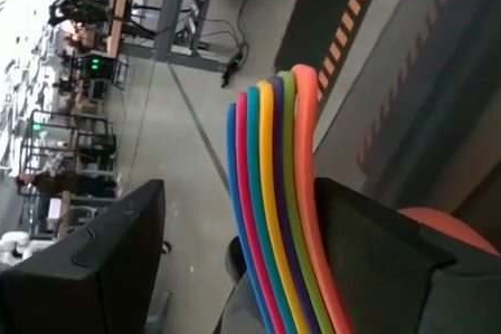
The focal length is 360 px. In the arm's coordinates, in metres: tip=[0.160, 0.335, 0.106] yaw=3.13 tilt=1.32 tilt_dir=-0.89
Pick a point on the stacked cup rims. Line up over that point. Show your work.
Stacked cup rims: at (275, 200)
Going straight down, the gripper lands at: (472, 228)
Offset right in the picture ~ 0.016 m (measured parallel to the ground, though from here the point appears left of the landing spot)
Offset up in the picture ~ -0.005 m (measured parallel to the ground, though from here the point appears above the landing spot)
Picture right, in the arm's axes = (cos(yaw), sin(yaw)) = (cos(3.13), sin(3.13)) = (-1.000, 0.012)
Picture up, in the arm's axes = (-sin(yaw), cos(yaw)) = (-0.012, -1.000)
Move = offset right * picture right + offset up * picture up = 0.016 * (-1.000, 0.012) + (-0.005) * (-0.012, -1.000) = (-0.016, 0.005) m
Target = tip + move = (0.160, 0.335) + (-0.016, 0.005) = (0.144, 0.340) m
Distance to move = sqrt((-0.016)**2 + 0.005**2) = 0.017 m
Already lined up (within 0.02 m)? 0.017 < 0.02, so yes
